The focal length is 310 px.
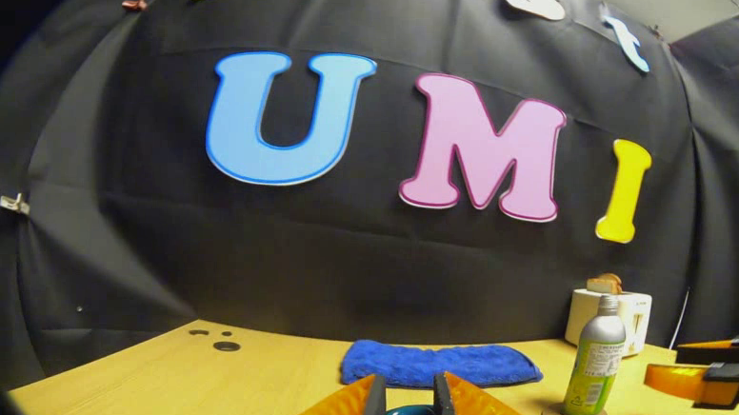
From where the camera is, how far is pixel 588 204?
0.597 meters

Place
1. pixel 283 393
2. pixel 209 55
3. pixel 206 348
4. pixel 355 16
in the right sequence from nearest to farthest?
pixel 283 393
pixel 206 348
pixel 209 55
pixel 355 16

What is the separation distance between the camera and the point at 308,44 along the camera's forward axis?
571 millimetres

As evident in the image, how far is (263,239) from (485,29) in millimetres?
770

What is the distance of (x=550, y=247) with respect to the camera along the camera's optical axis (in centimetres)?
60.1

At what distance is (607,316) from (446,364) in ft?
0.974

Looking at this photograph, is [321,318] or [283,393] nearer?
[283,393]

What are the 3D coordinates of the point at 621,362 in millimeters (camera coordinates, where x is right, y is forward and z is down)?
(513, 387, 353)

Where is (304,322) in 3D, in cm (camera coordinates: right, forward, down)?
(-14.4, 58.9, 26.8)

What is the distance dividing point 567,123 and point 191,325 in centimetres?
103.7

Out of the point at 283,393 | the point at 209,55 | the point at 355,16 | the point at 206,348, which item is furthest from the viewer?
the point at 355,16

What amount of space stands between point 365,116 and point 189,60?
459 millimetres

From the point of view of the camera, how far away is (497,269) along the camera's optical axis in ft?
1.968

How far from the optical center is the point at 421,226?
59.0 cm

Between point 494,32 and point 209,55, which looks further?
point 494,32

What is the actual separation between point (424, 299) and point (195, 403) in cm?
48.2

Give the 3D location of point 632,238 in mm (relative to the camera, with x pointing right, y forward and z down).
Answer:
(681, 574, 71)

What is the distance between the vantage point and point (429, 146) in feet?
1.913

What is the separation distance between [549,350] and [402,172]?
564mm

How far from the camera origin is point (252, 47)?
21.79 inches

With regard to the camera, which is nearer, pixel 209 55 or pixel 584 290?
pixel 209 55

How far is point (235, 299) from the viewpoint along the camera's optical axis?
22.87 inches

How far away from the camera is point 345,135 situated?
1.875 feet
